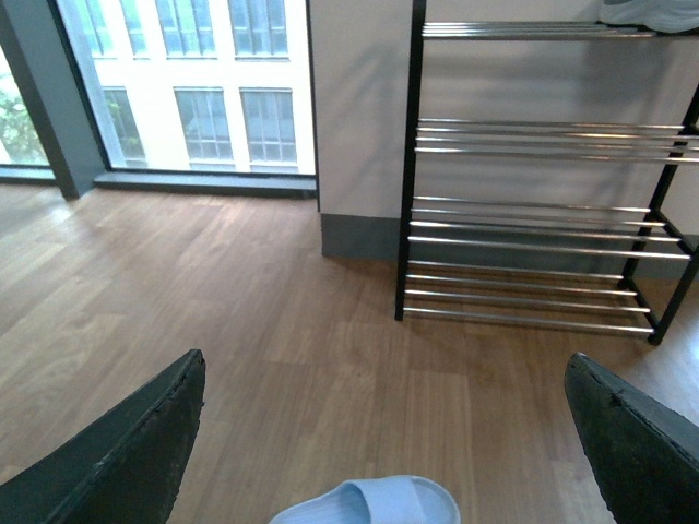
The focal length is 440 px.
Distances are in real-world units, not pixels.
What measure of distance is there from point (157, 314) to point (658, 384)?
3.156 ft

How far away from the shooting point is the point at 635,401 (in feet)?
0.26

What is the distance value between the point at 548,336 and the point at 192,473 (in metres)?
0.67

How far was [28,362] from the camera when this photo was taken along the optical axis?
2.703 ft

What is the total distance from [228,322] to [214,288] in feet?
0.46

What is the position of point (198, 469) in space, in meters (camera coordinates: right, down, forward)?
(-0.222, 0.297, 0.632)

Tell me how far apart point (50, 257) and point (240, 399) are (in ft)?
2.58

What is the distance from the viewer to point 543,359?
79.1cm

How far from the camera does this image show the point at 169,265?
109.9cm

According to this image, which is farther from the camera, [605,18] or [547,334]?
[547,334]

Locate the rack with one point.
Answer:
(535,218)

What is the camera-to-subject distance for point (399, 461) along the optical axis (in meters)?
0.63

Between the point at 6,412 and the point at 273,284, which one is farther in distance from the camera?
the point at 273,284

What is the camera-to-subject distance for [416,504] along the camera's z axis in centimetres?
54.8

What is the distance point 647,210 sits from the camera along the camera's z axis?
0.86 meters

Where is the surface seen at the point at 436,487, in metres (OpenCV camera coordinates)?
(0.116, 0.297, 0.582)

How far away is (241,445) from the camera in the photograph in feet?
2.17

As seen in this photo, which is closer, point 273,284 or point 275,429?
point 275,429
